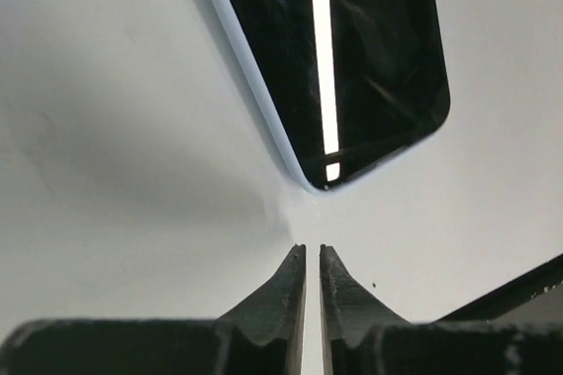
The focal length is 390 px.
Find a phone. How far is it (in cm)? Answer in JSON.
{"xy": [338, 49], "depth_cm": 13.4}
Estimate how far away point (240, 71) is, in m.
0.134
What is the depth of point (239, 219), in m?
0.152
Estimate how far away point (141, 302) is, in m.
0.147
